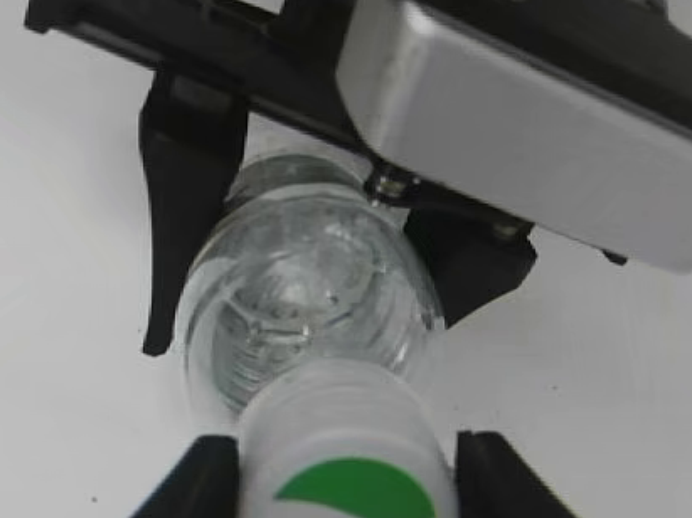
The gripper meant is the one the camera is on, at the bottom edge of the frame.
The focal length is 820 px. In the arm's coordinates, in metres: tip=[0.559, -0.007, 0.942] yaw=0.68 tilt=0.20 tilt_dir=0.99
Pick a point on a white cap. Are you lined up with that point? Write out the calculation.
White cap: pixel (347, 510)
Spot straight below the gripper: (350, 498)
Offset right in the image ~ -0.003 m
Offset up in the image ~ 0.006 m
Image right, in the arm's axes = (cos(yaw), sin(yaw)) = (cos(0.68), sin(0.68)) = (0.778, 0.629)
Image up, in the arm's axes = (-sin(yaw), cos(yaw)) = (-0.629, 0.778)
Move = offset right * image right + offset up * image up = -0.003 * (0.778, 0.629) + 0.006 * (-0.629, 0.778) = (-0.006, 0.003) m
Goal = tip + move = (0.559, -0.007) + (-0.006, 0.003) = (0.553, -0.004) m
Distance to move = sqrt((-0.006)**2 + 0.003**2) = 0.007 m
Lined up (within 0.02 m)? 0.007 < 0.02, so yes
